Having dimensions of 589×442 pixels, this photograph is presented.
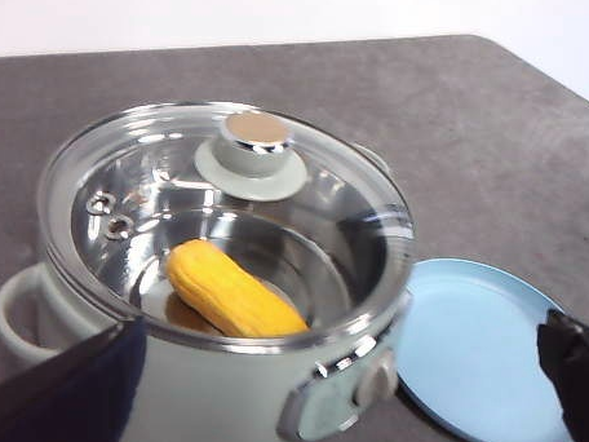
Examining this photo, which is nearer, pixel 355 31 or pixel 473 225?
pixel 473 225

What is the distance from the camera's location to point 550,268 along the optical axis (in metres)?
0.623

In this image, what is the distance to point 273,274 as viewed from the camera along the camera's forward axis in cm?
48.6

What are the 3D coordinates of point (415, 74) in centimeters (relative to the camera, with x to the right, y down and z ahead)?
(20.1, -24.5, 96.2)

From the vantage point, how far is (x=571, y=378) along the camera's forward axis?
0.115 m

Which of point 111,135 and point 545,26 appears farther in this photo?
point 545,26

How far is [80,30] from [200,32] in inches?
6.68

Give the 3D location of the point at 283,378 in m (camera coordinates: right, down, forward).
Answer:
(-0.006, 0.086, 0.323)

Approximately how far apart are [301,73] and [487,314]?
19.60 inches

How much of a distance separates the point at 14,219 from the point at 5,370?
0.162 meters

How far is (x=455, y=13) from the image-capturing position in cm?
113.7

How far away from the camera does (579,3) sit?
1328 mm

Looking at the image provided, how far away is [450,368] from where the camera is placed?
1.581 feet

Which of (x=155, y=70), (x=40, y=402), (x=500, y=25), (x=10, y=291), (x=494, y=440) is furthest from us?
(x=500, y=25)

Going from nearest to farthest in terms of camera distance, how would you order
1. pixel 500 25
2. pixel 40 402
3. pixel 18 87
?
pixel 40 402 < pixel 18 87 < pixel 500 25

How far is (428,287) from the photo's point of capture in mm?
550

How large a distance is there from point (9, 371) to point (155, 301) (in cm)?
10.7

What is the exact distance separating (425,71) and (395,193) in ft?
1.957

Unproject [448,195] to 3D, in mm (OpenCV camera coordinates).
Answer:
(187, -31, 696)

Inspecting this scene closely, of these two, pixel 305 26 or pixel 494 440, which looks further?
pixel 305 26

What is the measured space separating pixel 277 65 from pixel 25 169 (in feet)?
1.371

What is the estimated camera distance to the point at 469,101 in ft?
3.006

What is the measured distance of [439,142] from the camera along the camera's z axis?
2.598 feet
